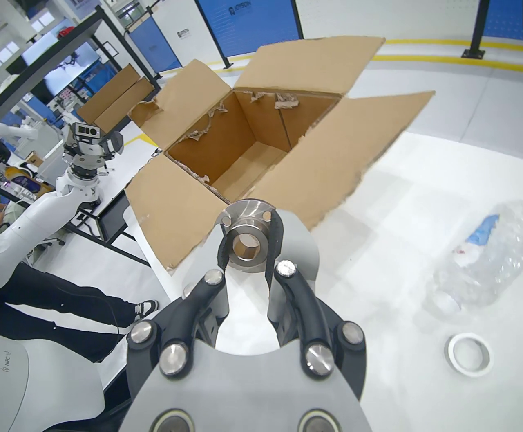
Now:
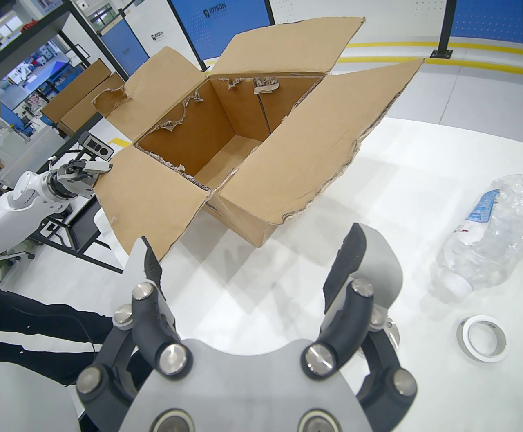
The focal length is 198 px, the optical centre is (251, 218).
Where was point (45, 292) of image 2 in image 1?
[75, 276]
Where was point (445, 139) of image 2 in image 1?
[459, 158]
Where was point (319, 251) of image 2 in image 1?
[327, 260]
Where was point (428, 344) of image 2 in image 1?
[419, 354]
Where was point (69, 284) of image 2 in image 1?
[97, 269]
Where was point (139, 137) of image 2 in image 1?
[169, 146]
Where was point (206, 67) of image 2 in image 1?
[230, 64]
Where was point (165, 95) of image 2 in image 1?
[192, 106]
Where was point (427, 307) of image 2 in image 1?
[422, 320]
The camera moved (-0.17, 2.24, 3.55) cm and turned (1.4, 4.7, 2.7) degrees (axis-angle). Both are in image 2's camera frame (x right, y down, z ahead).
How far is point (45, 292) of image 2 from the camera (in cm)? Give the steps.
In image 1: (75, 276)
Lens distortion: too large to triangulate
Estimated depth ≈ 166.7 cm
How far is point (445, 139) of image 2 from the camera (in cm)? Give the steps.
In image 1: (459, 158)
Lens distortion: too large to triangulate
Estimated depth ≈ 31.1 cm
